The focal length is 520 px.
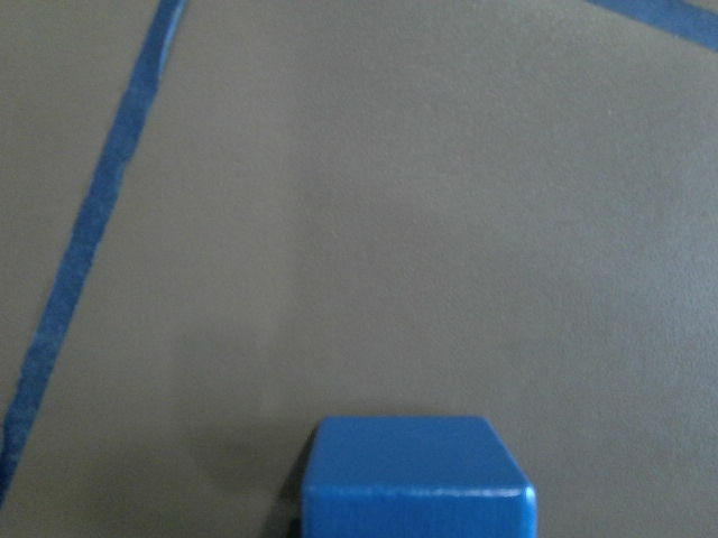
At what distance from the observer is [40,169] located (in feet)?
0.54

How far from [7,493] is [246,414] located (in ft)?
0.27

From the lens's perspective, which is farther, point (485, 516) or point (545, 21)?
point (545, 21)

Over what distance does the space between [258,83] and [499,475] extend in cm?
13.0

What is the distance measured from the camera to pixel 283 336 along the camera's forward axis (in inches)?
6.45

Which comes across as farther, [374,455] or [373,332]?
[373,332]

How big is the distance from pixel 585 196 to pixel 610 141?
1.8cm

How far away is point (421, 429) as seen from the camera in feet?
0.48

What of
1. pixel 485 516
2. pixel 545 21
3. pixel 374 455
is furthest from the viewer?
pixel 545 21

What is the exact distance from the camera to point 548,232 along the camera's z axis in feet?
0.53

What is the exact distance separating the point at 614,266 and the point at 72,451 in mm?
182

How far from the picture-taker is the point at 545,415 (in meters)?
0.16

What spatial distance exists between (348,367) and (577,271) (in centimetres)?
7.7

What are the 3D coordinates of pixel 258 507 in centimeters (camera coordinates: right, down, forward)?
(-3.2, 7.6, 16.5)

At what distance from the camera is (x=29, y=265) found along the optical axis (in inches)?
6.51

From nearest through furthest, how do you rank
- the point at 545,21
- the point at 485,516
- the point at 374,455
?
the point at 485,516 < the point at 374,455 < the point at 545,21

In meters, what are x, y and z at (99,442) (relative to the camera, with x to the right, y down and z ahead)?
(-0.084, 0.056, 0.167)

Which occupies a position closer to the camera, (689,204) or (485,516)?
(485,516)

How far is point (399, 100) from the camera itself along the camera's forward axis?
160 millimetres

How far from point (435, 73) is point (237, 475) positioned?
5.56 inches

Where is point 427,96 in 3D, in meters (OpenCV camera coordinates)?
(0.021, -0.053, 0.160)

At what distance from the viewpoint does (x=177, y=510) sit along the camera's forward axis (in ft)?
0.55

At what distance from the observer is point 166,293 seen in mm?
164
